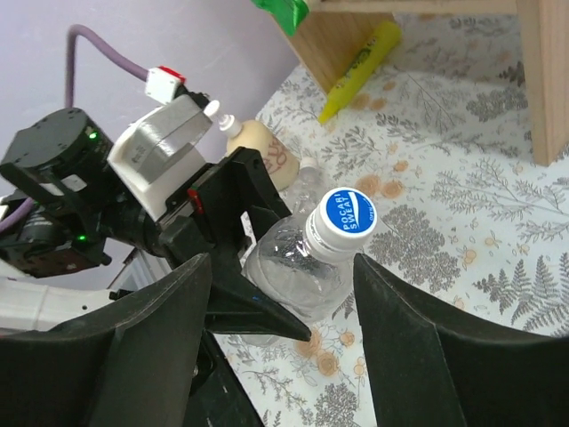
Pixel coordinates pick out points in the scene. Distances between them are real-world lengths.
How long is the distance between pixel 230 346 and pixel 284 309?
0.335m

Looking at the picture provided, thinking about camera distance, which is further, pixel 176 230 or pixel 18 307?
pixel 18 307

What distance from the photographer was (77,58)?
1.962ft

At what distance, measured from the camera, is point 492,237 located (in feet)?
1.272

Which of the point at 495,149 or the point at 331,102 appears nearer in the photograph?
the point at 495,149

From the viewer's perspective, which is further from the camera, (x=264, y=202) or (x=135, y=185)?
(x=264, y=202)

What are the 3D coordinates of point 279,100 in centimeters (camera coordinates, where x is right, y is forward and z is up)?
(-1.1, 76.8, 25.8)

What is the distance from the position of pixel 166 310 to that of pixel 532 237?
40.0 cm

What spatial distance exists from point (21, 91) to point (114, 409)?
697mm

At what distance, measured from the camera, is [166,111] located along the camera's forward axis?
0.621 ft

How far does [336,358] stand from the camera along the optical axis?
1.405 feet

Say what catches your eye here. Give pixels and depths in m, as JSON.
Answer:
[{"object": "cap", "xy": [344, 219], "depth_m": 0.171}, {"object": "yellow tube", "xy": [361, 67], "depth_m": 0.610}]

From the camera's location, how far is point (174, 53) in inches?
26.68

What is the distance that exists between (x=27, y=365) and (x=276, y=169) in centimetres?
54.4

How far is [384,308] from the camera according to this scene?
101 millimetres

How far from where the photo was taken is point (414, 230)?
17.56 inches

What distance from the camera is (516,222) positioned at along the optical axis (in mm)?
381

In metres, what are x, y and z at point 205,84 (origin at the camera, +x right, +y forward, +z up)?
(-0.167, 0.735, 0.282)
